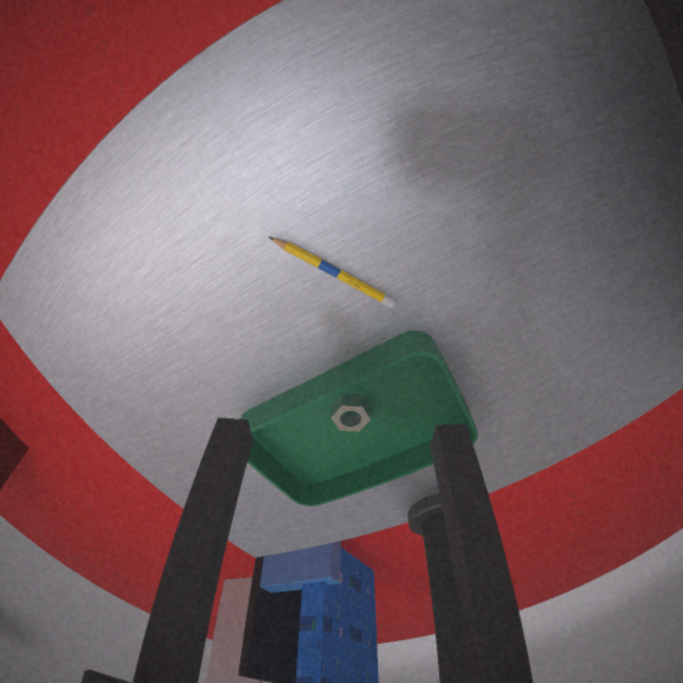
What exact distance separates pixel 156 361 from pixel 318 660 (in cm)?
155.1

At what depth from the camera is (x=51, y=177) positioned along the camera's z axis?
2.524 ft

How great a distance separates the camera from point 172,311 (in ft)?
0.957

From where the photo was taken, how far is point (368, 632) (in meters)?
1.493

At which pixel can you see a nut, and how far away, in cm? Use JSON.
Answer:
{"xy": [350, 420], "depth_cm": 33.9}

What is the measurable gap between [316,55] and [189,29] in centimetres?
81.4

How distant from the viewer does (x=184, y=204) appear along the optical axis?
24.4 centimetres

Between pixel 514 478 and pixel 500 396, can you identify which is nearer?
pixel 500 396

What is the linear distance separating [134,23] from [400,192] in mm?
1013

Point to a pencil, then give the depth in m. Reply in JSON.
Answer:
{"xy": [336, 272], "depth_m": 0.267}

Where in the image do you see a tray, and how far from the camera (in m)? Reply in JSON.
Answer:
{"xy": [368, 454], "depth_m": 0.376}

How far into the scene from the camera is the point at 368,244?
0.861ft

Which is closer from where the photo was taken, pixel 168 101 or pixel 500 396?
pixel 168 101

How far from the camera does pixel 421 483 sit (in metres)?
0.410

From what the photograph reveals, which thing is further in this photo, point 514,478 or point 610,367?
point 514,478

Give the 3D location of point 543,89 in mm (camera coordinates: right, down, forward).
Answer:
(153, -191, 191)

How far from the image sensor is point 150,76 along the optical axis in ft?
2.153

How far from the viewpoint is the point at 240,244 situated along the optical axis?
26.2 cm

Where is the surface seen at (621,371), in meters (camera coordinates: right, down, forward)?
(0.327, 0.035, 0.324)

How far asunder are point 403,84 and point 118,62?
97.1 centimetres
